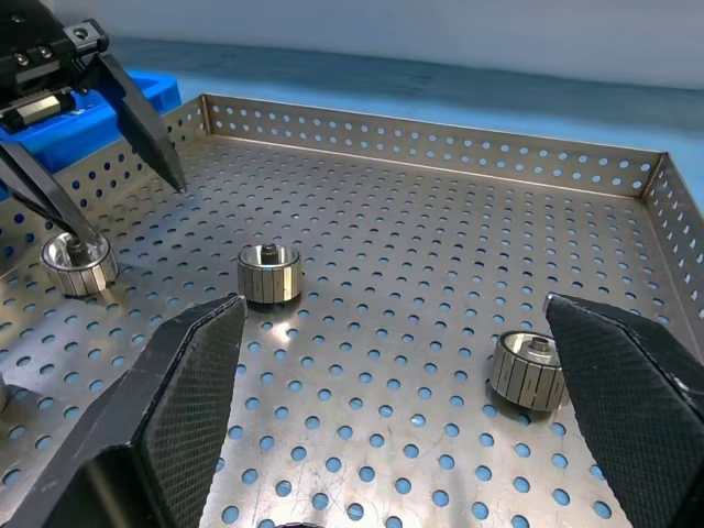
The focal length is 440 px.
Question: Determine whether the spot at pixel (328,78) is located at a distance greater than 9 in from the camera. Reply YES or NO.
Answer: YES

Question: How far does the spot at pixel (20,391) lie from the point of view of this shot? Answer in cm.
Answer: The spot at pixel (20,391) appears at a camera distance of 20.3 cm.

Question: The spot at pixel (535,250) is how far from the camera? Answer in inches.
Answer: From where the picture was taken, the spot at pixel (535,250) is about 11.3 in away.

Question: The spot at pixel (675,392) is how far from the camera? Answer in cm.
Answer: The z-distance from the camera to the spot at pixel (675,392) is 6.1 cm.

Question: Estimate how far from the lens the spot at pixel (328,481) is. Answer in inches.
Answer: The spot at pixel (328,481) lies at roughly 6.8 in from the camera.

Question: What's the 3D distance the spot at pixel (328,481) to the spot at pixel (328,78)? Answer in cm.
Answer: distance from the spot at pixel (328,481) to the spot at pixel (328,78) is roughly 49.8 cm

